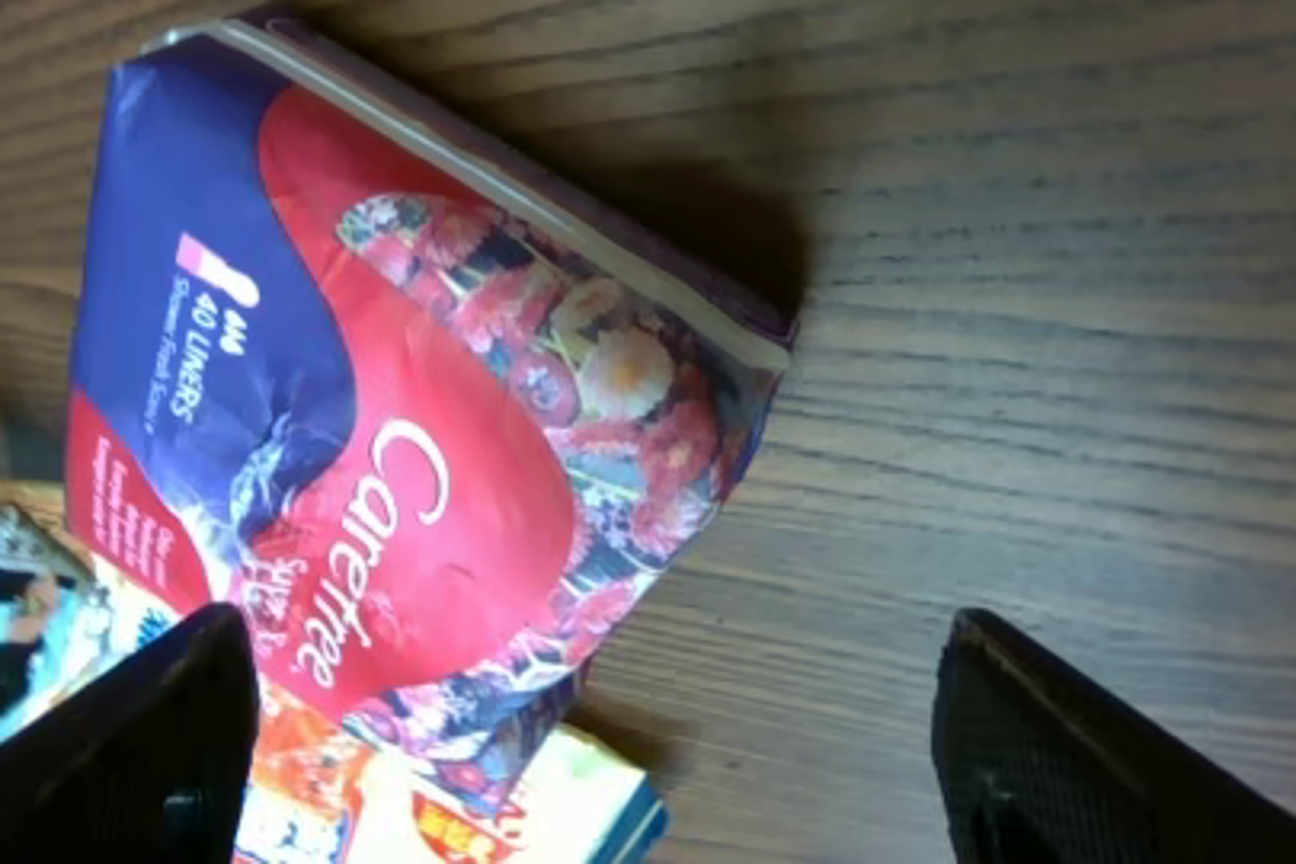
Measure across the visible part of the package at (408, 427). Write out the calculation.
True span ≈ 11.1 cm
Edge pixels: (89, 234), (655, 577)
Span in pixels = sqrt((655 - 89)^2 + (577 - 234)^2) = 662 px
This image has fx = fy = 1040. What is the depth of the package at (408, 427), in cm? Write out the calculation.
Distance = focal length * true span / span in pixels = 1040 * 11.1 / 662 = 17.4 cm
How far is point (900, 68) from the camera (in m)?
0.17
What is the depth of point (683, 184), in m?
0.19
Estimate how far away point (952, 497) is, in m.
0.20
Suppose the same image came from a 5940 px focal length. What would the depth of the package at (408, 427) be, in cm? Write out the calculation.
Distance = focal length * true span / span in pixels = 5940 * 11.1 / 662 = 99.6 cm
